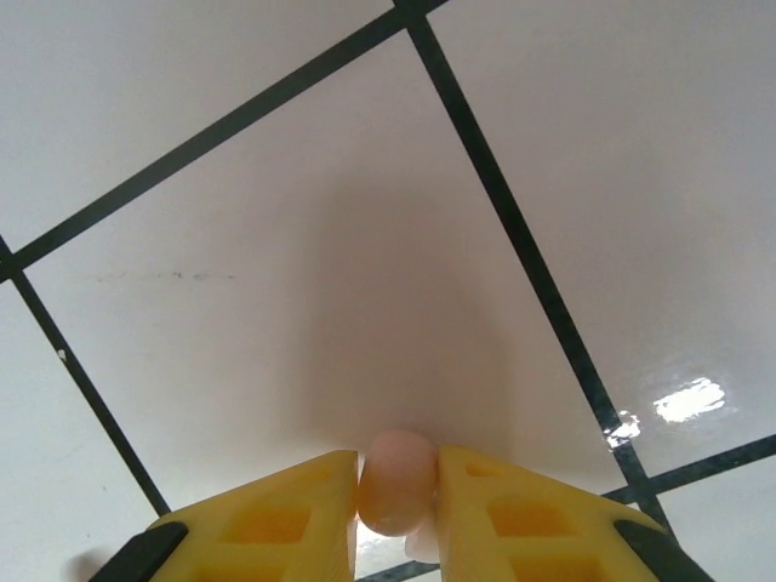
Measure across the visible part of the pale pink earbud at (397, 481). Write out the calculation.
Physical size ≈ 1.9 cm
Opposite edges: (397, 429), (397, 536)
Size in the image = 536 - 429 = 107 px
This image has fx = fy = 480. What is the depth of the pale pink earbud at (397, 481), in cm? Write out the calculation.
Depth = focal length · physical size / size in the image = 480 · 1.9 / 107 = 8.5 cm
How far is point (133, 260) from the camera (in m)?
0.100
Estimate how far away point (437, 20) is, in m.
0.082
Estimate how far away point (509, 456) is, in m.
0.096
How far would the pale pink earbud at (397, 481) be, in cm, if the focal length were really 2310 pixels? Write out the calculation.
Depth = focal length · physical size / size in the image = 2310 · 1.9 / 107 = 41.0 cm
